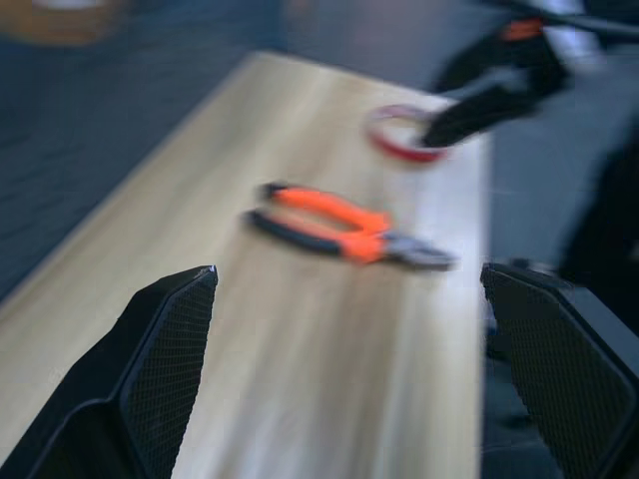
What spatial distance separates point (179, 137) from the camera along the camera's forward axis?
361 mm

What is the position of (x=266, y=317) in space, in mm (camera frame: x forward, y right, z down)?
(255, -34, 49)

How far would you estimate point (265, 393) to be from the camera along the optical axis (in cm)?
22.4

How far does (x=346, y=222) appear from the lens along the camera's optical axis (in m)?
0.310

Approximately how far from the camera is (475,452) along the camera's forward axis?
219 mm

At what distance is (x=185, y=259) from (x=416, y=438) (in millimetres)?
187

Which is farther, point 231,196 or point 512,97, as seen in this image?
point 231,196

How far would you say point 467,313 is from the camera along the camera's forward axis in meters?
0.276

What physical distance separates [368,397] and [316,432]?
0.037 meters

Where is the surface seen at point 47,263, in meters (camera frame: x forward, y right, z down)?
(0.259, -0.181, 0.015)

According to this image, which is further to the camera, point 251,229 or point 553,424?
point 251,229

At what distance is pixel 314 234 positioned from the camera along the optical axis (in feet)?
0.949

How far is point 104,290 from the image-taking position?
0.832 ft

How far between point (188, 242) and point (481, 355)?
0.217 metres

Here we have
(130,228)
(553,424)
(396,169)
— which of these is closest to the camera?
(553,424)

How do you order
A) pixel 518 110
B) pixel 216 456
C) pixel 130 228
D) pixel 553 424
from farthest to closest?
pixel 130 228 > pixel 518 110 > pixel 216 456 > pixel 553 424

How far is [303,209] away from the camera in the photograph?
1.052 feet

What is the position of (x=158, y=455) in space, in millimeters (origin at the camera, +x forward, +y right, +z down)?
(67, -28, 37)

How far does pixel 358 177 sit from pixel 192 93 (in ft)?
0.648

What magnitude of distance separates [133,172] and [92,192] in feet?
0.124

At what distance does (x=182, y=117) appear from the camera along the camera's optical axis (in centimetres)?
37.9

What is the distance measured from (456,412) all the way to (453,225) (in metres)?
0.155

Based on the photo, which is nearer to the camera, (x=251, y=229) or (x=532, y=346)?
(x=532, y=346)
